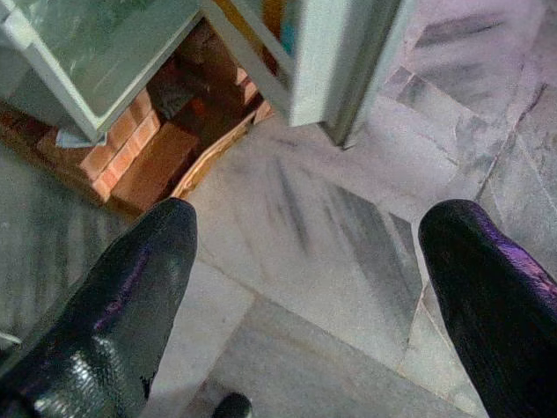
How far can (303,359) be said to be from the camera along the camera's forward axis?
0.710 meters

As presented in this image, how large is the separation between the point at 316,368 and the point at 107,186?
558 mm

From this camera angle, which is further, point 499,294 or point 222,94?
point 222,94

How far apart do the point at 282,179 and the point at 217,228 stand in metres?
0.197

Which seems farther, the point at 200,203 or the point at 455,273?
the point at 200,203

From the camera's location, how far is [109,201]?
2.560 feet

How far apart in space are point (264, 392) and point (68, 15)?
732mm

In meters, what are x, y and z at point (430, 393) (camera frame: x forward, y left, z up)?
(0.700, -0.299, -0.363)

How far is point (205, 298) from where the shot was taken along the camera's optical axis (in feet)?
2.439

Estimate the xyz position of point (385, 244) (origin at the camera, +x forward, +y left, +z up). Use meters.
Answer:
(0.818, -0.246, -0.081)

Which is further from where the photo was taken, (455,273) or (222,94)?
(222,94)

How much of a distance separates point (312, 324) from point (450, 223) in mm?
692

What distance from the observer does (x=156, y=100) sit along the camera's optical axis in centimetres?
90.8

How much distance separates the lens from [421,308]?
76.4 centimetres

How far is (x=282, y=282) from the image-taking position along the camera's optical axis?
76.8 cm

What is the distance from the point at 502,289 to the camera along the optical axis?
0.068 metres

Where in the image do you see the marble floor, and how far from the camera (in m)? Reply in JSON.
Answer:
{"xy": [351, 263], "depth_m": 0.794}

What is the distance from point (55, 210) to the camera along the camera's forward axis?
2.626ft
